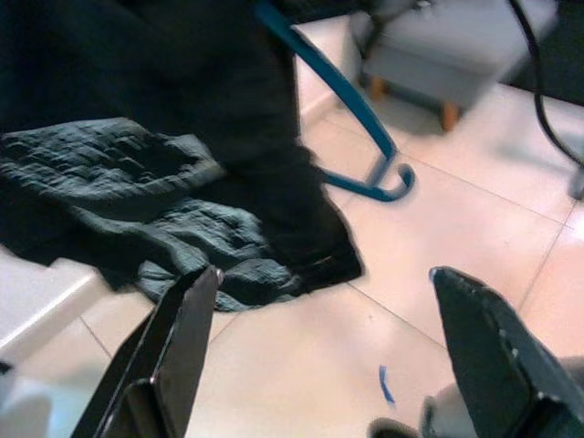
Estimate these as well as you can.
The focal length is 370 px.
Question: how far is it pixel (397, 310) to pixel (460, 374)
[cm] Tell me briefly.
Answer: The actual distance between pixel (397, 310) and pixel (460, 374) is close to 91.0 centimeters.

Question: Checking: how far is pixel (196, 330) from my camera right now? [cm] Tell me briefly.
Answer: The z-distance from the camera to pixel (196, 330) is 9.1 centimeters.

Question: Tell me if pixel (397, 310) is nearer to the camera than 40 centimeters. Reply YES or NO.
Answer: NO

